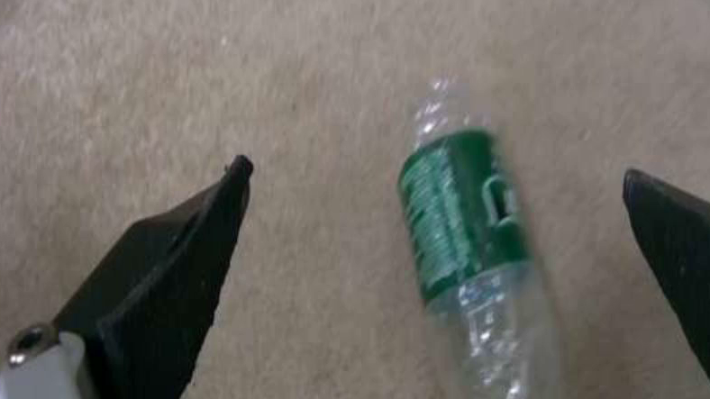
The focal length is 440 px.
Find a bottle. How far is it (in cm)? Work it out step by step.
Pixel: (493, 324)
Opposite edges: (419, 288), (533, 264)
Size in pixels = sqrt((533 - 419)^2 + (288 - 264)^2) = 116 px
Real size ≈ 5.1 cm
Distance from the camera = focal length * real size / size in pixels = 440 * 5.1 / 116 = 19.3 cm
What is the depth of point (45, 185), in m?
0.29
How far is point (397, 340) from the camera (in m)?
0.23
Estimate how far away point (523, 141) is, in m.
0.26
